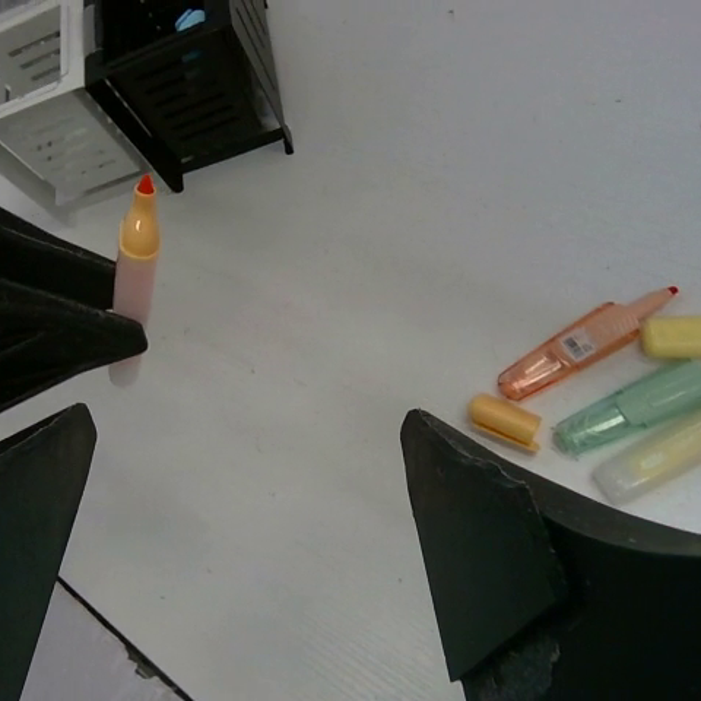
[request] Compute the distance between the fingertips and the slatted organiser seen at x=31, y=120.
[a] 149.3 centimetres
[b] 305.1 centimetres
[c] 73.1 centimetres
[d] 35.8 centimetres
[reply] d
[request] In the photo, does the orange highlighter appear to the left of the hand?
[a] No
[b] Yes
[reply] a
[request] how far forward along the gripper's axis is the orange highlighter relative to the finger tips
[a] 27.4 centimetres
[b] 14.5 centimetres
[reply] b
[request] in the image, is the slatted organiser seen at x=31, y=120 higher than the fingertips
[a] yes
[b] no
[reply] a
